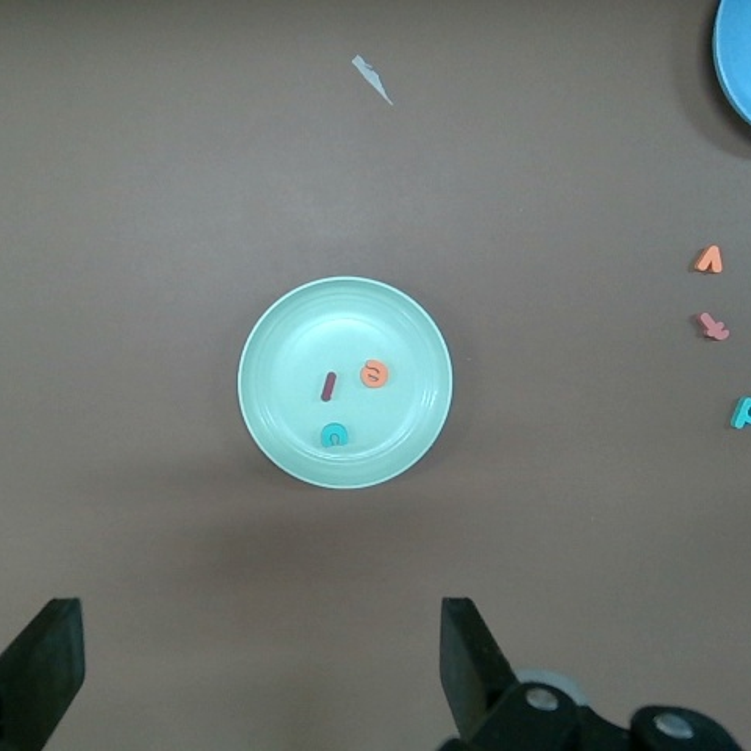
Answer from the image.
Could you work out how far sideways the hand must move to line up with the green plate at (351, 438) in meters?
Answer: 0.057 right
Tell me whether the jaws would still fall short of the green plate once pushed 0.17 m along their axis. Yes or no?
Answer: yes
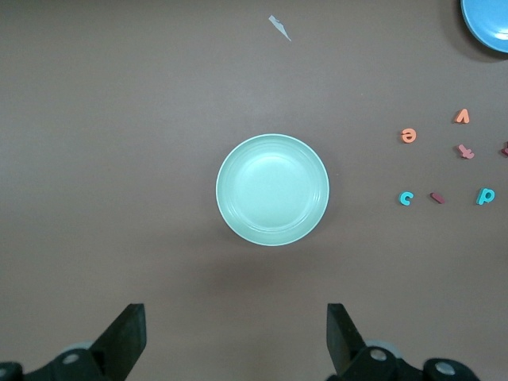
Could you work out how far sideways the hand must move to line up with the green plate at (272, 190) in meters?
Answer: 0.039 right
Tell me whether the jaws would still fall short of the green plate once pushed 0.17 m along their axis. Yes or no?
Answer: yes
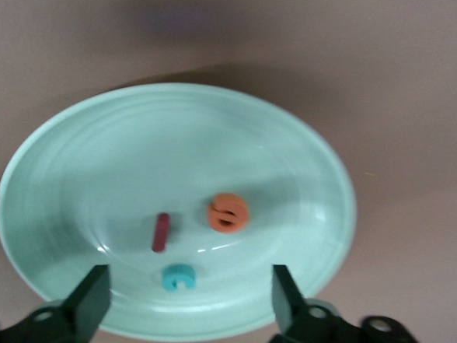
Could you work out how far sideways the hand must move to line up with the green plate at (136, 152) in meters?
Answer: 0.030 left
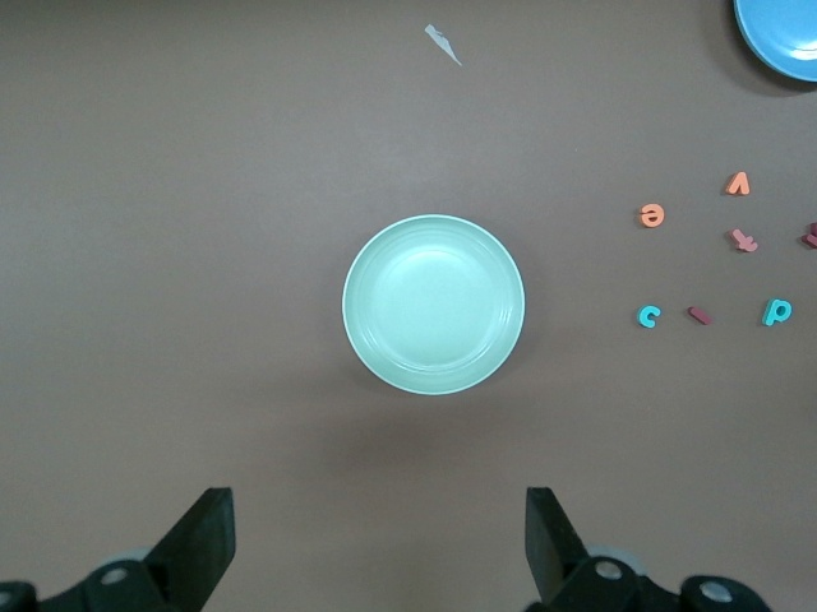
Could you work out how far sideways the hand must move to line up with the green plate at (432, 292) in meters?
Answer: 0.032 right
